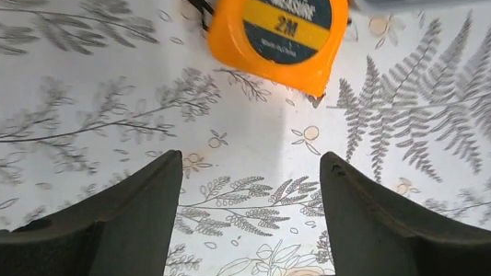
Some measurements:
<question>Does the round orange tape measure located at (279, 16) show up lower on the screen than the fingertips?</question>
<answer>no</answer>
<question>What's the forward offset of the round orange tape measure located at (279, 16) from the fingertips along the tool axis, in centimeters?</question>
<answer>approx. 4.9 cm</answer>
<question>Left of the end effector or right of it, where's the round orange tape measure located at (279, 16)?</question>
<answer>right</answer>
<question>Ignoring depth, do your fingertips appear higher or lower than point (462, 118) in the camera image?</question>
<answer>lower</answer>
